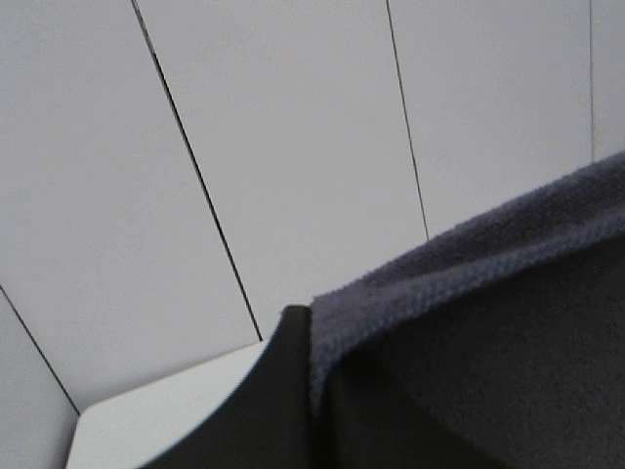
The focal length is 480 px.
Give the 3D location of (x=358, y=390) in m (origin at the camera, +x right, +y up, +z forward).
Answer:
(0.008, -0.029, 0.080)

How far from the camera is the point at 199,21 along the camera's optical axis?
2.527 ft

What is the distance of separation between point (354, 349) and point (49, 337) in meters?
0.962

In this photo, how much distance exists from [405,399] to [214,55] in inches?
31.21

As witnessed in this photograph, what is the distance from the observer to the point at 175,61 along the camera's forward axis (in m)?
0.782

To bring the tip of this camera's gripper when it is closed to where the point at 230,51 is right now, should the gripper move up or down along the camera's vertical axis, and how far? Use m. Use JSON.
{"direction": "up", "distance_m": 0.299}

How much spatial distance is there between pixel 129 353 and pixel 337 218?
1.593ft

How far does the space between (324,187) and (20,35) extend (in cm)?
54.5

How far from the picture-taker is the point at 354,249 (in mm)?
1003

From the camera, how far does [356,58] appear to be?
2.839 ft

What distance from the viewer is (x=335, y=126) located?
2.952 feet

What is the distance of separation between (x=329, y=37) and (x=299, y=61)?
0.217 feet

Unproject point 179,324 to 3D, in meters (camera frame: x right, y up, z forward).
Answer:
(-0.259, -0.220, 0.952)

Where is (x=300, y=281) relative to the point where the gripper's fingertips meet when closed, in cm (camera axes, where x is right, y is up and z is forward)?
(-2.1, -11.0, 87.4)

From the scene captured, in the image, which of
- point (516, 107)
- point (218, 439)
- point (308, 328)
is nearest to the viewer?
point (218, 439)

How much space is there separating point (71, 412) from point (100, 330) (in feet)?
0.616

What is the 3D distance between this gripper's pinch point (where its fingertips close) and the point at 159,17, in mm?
752

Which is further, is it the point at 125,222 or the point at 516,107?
the point at 516,107

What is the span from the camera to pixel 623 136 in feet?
3.468

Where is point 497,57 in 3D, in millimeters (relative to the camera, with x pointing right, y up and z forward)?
(364, 304, 947)

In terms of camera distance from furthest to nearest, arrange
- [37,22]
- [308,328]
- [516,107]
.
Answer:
[516,107]
[37,22]
[308,328]

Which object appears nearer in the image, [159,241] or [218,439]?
[218,439]

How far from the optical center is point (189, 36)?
0.774 metres

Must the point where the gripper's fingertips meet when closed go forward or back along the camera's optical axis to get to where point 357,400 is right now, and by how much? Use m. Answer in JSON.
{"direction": "back", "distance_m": 0.044}

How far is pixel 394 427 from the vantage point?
0.069 meters

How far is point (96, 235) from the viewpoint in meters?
0.845

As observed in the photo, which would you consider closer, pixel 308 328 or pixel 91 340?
pixel 308 328
